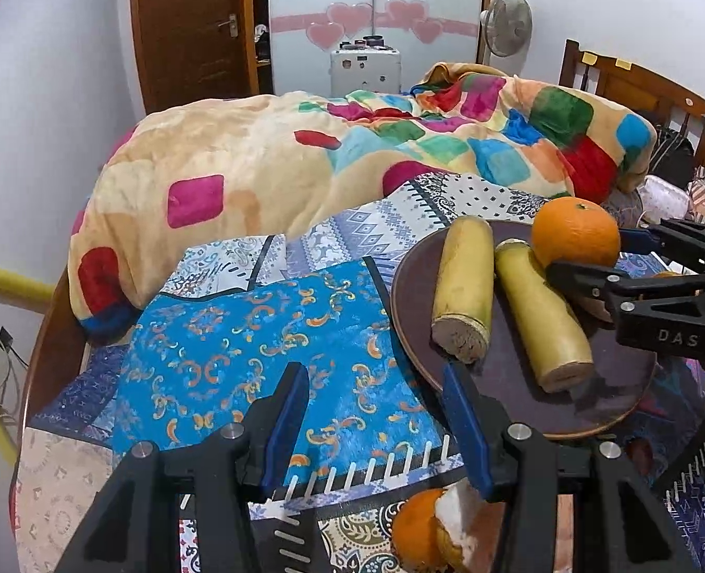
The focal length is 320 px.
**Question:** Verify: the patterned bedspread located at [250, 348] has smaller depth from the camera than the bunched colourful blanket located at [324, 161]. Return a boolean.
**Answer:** true

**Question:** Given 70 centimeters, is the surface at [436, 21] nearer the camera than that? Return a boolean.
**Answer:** false

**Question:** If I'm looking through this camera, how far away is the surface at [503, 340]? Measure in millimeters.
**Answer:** In camera coordinates, the surface at [503, 340] has a depth of 180 millimeters.

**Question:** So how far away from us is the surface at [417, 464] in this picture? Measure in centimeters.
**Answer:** Measured from the camera, the surface at [417, 464] is 13.9 centimeters away.

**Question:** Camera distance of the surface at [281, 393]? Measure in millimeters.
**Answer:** Along the camera's viewing axis, the surface at [281, 393] is 96 millimeters out.

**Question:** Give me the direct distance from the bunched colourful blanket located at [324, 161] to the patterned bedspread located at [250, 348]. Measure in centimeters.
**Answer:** Between the bunched colourful blanket located at [324, 161] and the patterned bedspread located at [250, 348], the distance is 34.7 centimeters.

